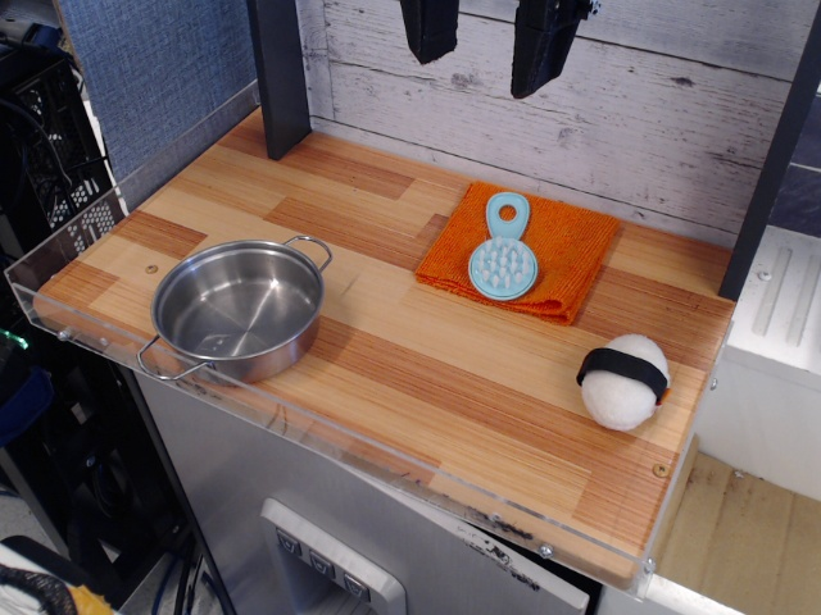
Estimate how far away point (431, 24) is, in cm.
35.7
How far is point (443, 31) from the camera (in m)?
0.366
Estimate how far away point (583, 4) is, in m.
0.300
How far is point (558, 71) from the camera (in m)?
0.341
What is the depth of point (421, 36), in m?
0.355
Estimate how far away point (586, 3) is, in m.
0.302
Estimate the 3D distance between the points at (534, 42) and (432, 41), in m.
0.066
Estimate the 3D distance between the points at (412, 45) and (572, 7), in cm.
8.4
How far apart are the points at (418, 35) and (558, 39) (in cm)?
6.4
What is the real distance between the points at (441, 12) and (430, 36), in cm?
1.2
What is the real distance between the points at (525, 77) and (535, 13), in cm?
2.9
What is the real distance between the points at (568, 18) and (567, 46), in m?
0.025
